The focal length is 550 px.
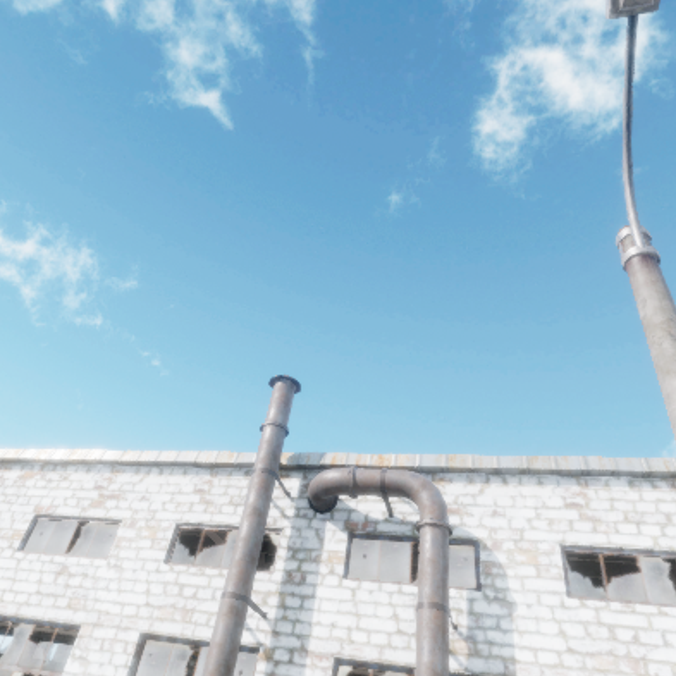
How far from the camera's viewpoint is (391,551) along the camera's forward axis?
18.8m

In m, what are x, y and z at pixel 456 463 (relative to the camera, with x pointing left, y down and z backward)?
(-2.74, 2.97, -13.15)

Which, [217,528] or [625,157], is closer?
[625,157]

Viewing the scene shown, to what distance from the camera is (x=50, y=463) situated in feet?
53.1

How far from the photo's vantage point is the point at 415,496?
11.9 m

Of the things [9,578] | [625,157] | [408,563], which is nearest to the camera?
[625,157]

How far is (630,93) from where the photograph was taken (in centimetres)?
499

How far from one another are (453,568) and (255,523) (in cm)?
991

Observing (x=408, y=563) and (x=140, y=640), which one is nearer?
(x=140, y=640)

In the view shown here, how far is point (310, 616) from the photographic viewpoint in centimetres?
1186

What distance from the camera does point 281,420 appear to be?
45.7 feet

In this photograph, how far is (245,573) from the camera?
37.8 feet

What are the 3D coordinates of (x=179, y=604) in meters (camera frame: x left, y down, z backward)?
(3.67, 6.14, -12.61)

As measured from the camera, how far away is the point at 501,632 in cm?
1097

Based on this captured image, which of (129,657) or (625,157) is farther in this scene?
(129,657)

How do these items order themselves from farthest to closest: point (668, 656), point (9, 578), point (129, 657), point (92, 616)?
point (9, 578) > point (92, 616) > point (129, 657) > point (668, 656)

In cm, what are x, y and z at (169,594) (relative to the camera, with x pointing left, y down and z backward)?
(397, 601, -1282)

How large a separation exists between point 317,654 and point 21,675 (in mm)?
27593

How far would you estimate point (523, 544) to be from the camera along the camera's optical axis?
11934 mm

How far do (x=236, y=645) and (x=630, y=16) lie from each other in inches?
454

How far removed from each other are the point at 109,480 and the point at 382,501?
7.80m

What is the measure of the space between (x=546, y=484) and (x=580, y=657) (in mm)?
3398

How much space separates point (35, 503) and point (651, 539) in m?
15.4
